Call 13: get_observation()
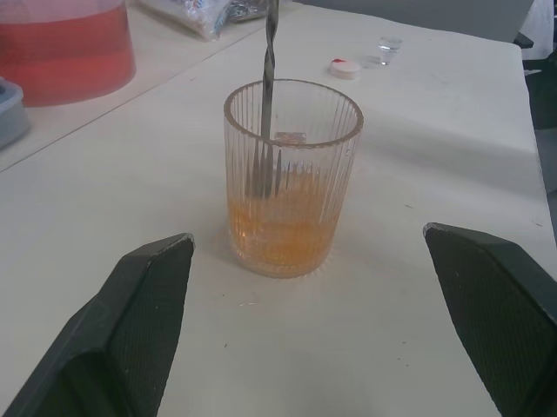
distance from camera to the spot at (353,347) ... 17.0 cm.
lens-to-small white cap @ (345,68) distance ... 42.3 cm.
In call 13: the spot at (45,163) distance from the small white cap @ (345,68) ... 33.8 cm.
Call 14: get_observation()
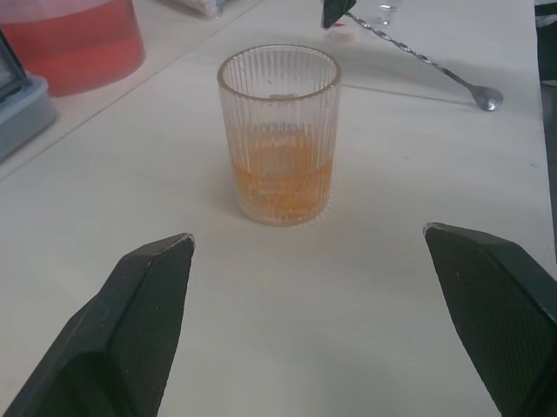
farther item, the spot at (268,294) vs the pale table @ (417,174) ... The pale table @ (417,174).
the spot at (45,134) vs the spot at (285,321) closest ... The spot at (285,321).
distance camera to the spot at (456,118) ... 29.7 cm.
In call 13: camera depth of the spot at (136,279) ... 6.8 cm.
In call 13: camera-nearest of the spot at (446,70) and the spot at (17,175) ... The spot at (17,175).
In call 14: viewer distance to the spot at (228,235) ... 22.1 cm.
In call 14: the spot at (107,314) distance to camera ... 6.1 cm.
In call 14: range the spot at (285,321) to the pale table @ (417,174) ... 14.8 cm.
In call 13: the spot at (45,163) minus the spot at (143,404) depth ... 20.0 cm.
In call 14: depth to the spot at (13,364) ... 17.1 cm.
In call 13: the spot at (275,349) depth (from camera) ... 16.8 cm.
